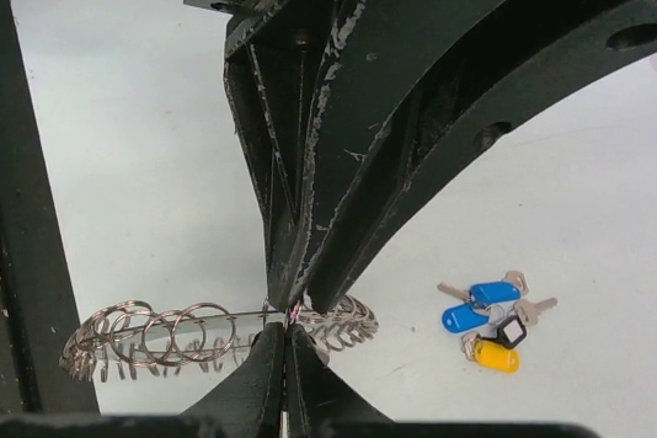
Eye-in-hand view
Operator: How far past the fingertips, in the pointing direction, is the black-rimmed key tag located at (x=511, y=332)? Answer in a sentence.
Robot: Ignoring sideways offset, the black-rimmed key tag located at (x=511, y=332) is ahead of the fingertips along the gripper's axis by 0.143 metres.
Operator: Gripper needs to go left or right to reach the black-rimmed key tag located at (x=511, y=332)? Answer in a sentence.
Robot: Aligning the TCP with the black-rimmed key tag located at (x=511, y=332) requires a shift to the right.
